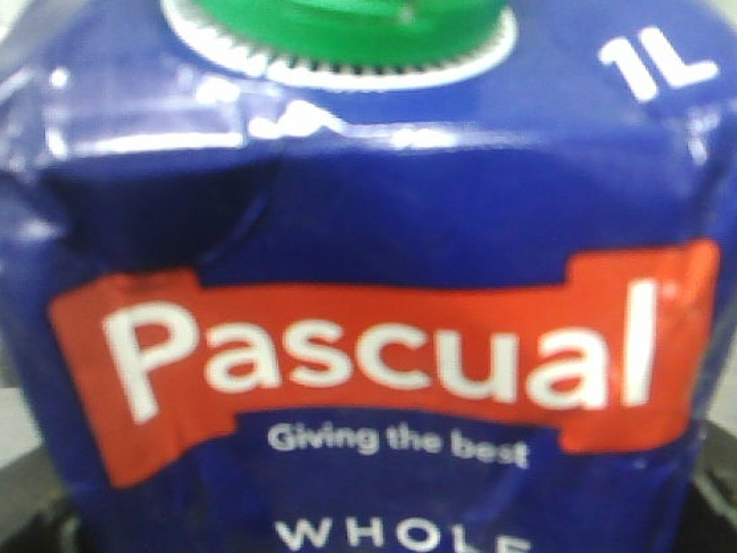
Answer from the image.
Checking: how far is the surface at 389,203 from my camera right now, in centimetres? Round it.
About 5 centimetres from the camera.

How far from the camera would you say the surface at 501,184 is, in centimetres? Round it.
Roughly 5 centimetres.

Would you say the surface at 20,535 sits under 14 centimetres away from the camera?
yes

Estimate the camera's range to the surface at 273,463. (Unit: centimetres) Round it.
Looks like 6 centimetres.

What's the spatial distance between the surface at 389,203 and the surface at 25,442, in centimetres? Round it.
I'd say 35 centimetres.

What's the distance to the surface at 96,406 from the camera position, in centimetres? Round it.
Approximately 6 centimetres.

